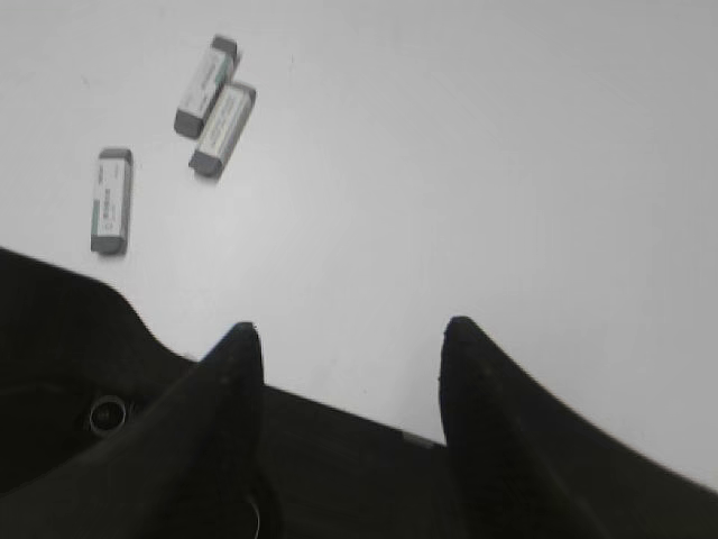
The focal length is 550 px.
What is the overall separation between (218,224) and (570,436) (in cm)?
25.7

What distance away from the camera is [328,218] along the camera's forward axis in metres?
0.311

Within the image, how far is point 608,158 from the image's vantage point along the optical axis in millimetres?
330

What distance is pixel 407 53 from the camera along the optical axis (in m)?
0.339

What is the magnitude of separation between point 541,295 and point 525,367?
0.041m

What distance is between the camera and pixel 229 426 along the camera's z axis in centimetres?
9.2

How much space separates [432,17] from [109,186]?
0.217 metres

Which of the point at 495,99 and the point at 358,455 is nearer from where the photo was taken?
the point at 358,455

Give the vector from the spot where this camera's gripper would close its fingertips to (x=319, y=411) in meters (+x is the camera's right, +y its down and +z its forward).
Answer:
(-0.021, 0.058, 0.163)

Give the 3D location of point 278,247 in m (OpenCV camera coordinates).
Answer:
(-0.046, -0.001, 0.305)

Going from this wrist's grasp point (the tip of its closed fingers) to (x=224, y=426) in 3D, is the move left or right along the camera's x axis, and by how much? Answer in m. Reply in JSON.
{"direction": "left", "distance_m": 0.021}

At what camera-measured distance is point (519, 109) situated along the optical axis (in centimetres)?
33.5

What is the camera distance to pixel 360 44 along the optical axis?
0.338m

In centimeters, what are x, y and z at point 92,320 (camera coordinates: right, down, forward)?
(-13.9, 3.7, 28.6)

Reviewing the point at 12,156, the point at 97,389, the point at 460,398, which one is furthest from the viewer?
the point at 12,156

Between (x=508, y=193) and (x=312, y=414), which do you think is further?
(x=508, y=193)

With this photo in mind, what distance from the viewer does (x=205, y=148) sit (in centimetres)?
30.6

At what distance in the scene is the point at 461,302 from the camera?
30.3 centimetres

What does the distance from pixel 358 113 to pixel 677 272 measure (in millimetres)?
204

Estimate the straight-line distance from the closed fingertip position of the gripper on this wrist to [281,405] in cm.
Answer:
17.6

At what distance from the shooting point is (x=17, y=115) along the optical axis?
0.314m

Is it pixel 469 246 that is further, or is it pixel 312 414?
pixel 469 246

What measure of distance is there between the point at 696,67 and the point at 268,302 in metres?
0.302

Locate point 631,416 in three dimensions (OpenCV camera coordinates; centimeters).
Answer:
(14.2, 8.8, 29.2)

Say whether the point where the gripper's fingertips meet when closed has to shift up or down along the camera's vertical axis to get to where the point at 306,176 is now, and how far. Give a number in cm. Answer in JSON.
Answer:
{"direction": "up", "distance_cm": 6.7}

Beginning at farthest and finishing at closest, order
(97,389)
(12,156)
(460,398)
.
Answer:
(12,156), (97,389), (460,398)
